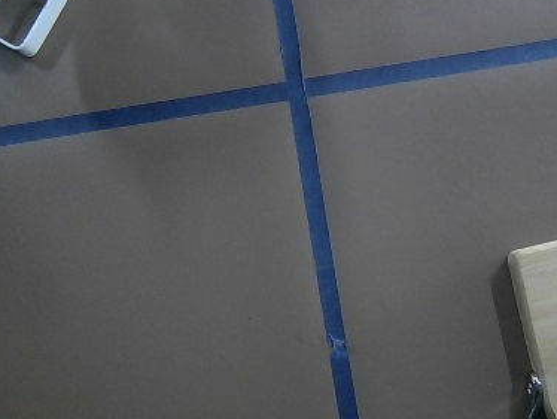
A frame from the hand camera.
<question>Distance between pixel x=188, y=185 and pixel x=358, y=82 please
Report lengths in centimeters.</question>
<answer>10.3 cm</answer>
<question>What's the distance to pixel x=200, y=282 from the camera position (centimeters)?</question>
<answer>36.1 cm</answer>
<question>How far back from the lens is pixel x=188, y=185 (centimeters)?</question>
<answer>36.6 cm</answer>
